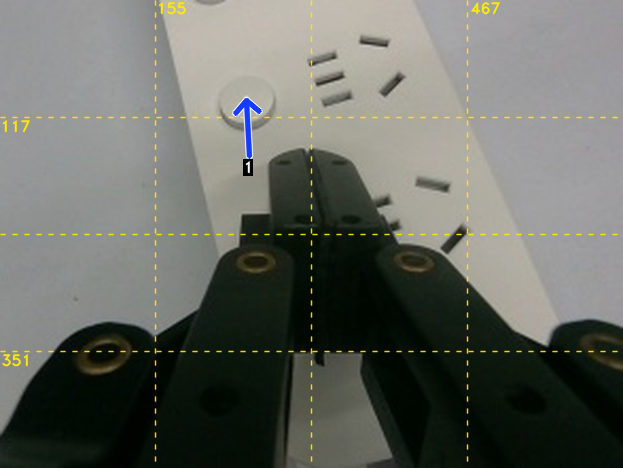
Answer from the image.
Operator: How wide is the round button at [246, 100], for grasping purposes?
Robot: 1.5cm
